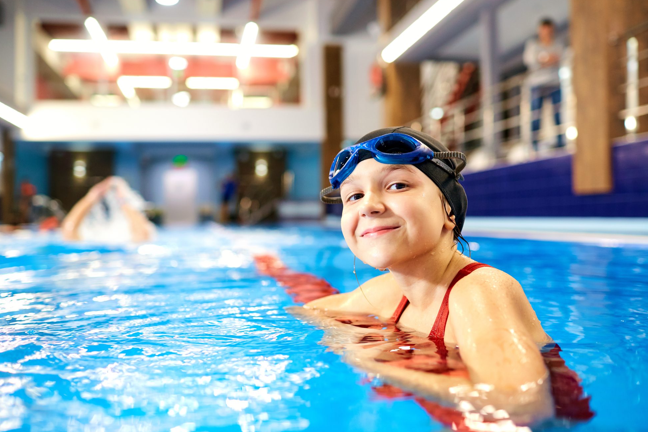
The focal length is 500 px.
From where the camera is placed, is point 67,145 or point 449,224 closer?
point 449,224

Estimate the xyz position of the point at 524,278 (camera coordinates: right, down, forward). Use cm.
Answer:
(127, 40, 319)

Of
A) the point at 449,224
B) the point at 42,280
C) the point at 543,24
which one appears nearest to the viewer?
the point at 449,224

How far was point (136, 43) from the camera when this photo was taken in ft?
53.5

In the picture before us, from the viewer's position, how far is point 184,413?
107 centimetres

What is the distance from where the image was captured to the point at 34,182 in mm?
18307

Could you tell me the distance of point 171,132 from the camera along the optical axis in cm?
1645

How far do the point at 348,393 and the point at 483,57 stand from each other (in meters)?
9.42

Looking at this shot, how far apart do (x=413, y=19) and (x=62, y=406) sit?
32.1 feet

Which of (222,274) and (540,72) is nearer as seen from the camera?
(222,274)

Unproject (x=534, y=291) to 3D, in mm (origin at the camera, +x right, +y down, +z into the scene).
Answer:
(1150, 410, 2764)

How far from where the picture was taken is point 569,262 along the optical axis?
3.91 m

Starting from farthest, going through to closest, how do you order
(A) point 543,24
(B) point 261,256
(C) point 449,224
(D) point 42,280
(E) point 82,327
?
1. (A) point 543,24
2. (B) point 261,256
3. (D) point 42,280
4. (E) point 82,327
5. (C) point 449,224

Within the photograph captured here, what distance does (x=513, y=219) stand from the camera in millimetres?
8175

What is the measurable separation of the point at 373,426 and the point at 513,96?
13308 mm

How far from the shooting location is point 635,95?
248 inches

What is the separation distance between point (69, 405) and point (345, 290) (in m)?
2.08

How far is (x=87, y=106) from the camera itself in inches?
632

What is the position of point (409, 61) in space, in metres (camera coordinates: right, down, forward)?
(1.98, -3.60, 11.73)

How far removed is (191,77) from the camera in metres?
17.5

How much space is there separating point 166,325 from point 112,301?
2.68ft

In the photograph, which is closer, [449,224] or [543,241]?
[449,224]

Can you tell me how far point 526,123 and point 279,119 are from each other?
409 inches
